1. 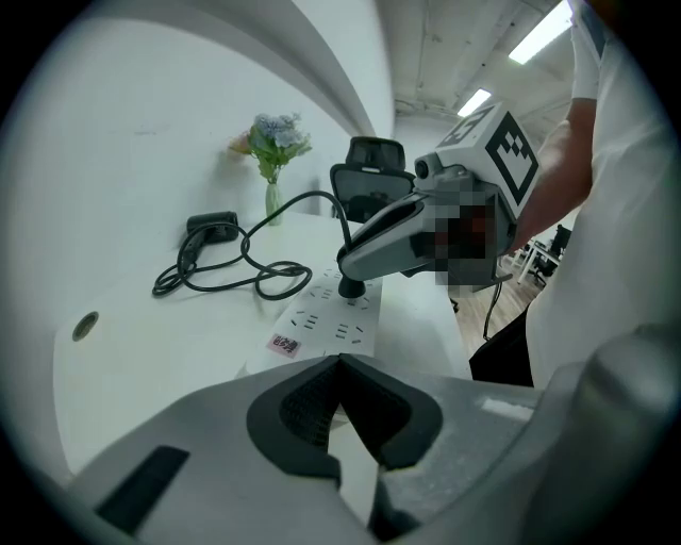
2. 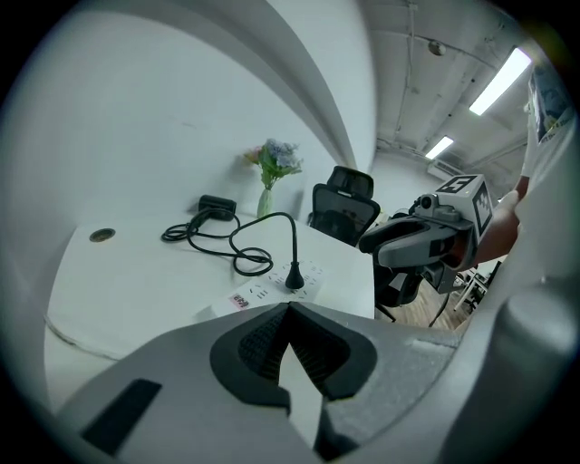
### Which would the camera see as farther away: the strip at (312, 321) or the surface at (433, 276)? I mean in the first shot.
the surface at (433, 276)

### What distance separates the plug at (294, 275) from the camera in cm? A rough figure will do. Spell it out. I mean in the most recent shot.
nineteen centimetres

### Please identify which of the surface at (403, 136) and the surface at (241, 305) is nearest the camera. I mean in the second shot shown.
the surface at (241, 305)

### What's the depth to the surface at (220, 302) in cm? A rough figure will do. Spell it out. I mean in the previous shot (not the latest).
nineteen centimetres

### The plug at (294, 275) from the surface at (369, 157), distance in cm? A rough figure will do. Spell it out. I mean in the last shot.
three hundred seventy-eight centimetres

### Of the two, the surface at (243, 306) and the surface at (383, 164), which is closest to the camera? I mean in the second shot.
the surface at (243, 306)

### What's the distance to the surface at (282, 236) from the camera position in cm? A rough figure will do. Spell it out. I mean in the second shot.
forty-seven centimetres

